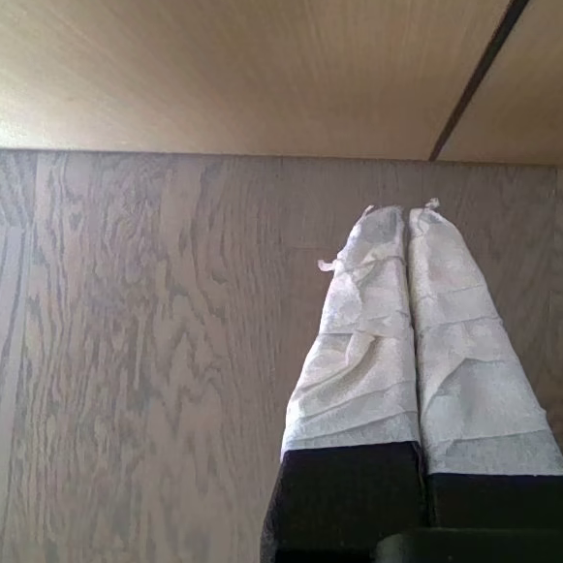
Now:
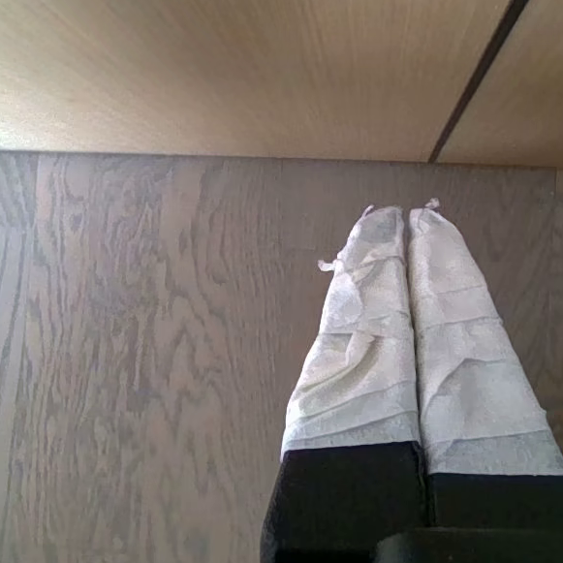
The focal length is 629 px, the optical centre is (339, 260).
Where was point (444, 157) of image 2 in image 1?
[444, 155]
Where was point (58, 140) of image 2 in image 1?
[57, 139]
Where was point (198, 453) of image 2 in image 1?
[198, 451]
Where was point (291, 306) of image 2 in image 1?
[291, 305]
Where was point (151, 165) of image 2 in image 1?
[151, 163]
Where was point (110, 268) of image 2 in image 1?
[110, 267]
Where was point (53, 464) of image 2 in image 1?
[53, 463]
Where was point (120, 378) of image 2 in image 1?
[120, 377]
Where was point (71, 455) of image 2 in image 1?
[71, 454]
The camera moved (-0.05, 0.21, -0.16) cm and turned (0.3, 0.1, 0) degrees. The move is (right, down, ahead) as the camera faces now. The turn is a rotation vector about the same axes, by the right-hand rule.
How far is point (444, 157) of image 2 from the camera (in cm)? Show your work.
In image 1: (444, 155)
Lens distortion: small
Corrected for the turn = (444, 155) rotated by (-0.3, -0.1, 0) degrees = (443, 158)
Disparity in x = 443 − 444 = -1 px, too small to triangulate
Estimated depth ≈ 57.9 cm
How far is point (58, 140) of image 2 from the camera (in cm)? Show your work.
In image 1: (57, 139)
Lens distortion: small
Corrected for the turn = (57, 139) rotated by (-0.3, -0.1, 0) degrees = (56, 142)
Disparity in x = 56 − 58 = -2 px, too small to triangulate
Estimated depth ≈ 55.6 cm
